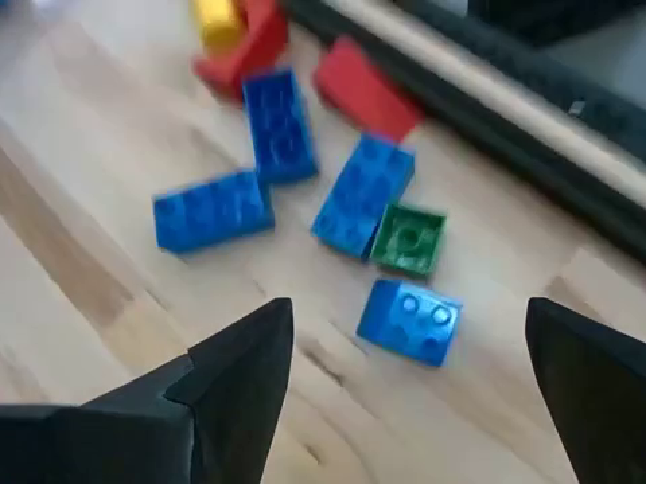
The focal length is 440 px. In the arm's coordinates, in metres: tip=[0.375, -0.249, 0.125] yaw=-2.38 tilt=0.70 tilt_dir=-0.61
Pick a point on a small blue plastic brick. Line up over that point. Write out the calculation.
Small blue plastic brick: at (409, 320)
Where the gripper would land: (425, 352)
Gap right in the image: about -0.007 m
Gap up in the image: about 0.015 m
Image right, in the arm's axes = (cos(yaw), sin(yaw)) = (cos(-2.38), sin(-2.38)) = (-0.724, -0.690)
Image up, in the arm's axes = (-sin(yaw), cos(yaw)) = (0.690, -0.724)
Move = gap right * image right + gap up * image up = -0.007 * (-0.724, -0.690) + 0.015 * (0.690, -0.724) = (0.015, -0.006) m
Target = tip + move = (0.375, -0.249) + (0.015, -0.006) = (0.390, -0.255) m
Length of the move = sqrt(0.015^2 + (-0.006)^2) = 0.016 m
Already lined up (within 0.02 m)? 0.016 < 0.02, so yes
